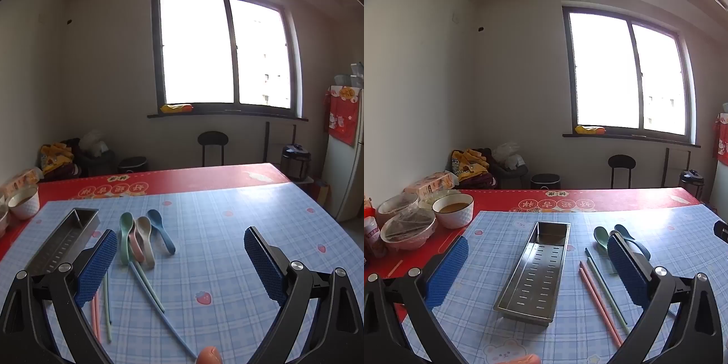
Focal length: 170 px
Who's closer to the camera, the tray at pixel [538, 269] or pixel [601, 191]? The tray at pixel [538, 269].
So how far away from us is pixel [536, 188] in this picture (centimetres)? ~129.7 cm.
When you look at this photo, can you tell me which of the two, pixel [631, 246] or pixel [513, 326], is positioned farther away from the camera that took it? Pixel [631, 246].
